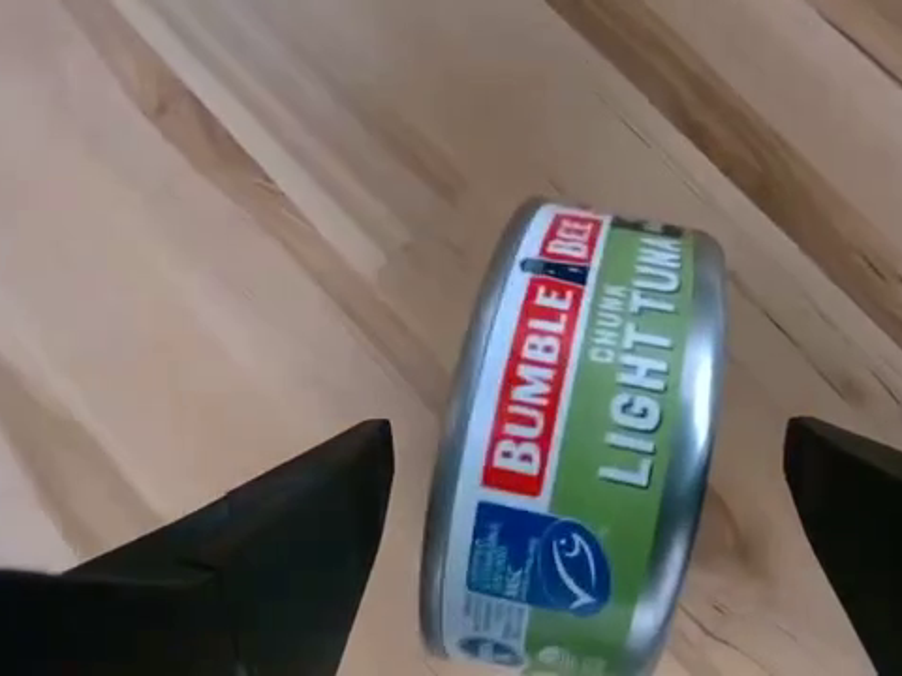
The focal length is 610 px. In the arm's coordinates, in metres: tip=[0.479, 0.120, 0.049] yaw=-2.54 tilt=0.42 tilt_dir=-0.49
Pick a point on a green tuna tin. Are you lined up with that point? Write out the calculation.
Green tuna tin: at (575, 451)
Where the gripper would land: (599, 443)
Error right in the picture: about 0.001 m
Error up in the picture: about 0.004 m
Picture right, in the arm's axes = (cos(yaw), sin(yaw)) = (cos(-2.54), sin(-2.54)) = (-0.824, -0.566)
Picture up, in the arm's axes = (-sin(yaw), cos(yaw)) = (0.566, -0.824)
Move = error right * picture right + error up * picture up = 0.001 * (-0.824, -0.566) + 0.004 * (0.566, -0.824) = (0.001, -0.004) m
Goal = tip + move = (0.479, 0.120) + (0.001, -0.004) = (0.480, 0.116) m
Distance to move = sqrt(0.001^2 + (-0.004)^2) = 0.004 m
Lined up (within 0.02 m)? 0.004 < 0.02, so yes
